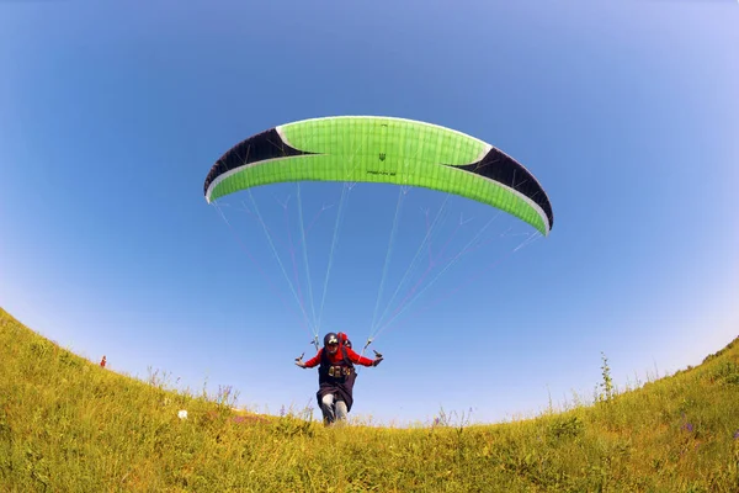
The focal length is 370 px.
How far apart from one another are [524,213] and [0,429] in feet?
45.1

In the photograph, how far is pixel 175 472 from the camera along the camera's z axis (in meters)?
3.42

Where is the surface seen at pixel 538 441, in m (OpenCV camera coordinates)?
(2.05, 2.36, 4.46)

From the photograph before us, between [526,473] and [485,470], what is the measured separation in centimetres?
41

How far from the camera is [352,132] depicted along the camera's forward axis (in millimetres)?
11430

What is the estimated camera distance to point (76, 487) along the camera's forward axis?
9.71 ft

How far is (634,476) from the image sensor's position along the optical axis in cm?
360

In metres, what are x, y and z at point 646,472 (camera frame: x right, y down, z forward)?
(2.80, 2.29, 3.74)

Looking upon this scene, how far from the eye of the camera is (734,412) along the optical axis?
16.4ft

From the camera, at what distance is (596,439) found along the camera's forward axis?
4430 mm

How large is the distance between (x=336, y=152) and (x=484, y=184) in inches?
199

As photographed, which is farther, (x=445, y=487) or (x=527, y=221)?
(x=527, y=221)

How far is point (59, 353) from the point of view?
616 centimetres

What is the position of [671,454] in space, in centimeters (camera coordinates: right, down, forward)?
(340, 234, 415)

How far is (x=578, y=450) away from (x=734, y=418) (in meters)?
2.53

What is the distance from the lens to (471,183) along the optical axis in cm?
1246

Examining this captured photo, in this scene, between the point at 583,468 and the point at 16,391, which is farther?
the point at 16,391

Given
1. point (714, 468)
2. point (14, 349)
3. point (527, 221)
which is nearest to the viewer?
point (714, 468)

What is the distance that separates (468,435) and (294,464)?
93.6 inches

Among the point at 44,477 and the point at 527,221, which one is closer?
the point at 44,477

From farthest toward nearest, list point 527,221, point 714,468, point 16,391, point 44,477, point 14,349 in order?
point 527,221
point 14,349
point 16,391
point 714,468
point 44,477

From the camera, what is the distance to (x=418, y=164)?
1215cm

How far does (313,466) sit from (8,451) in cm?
274
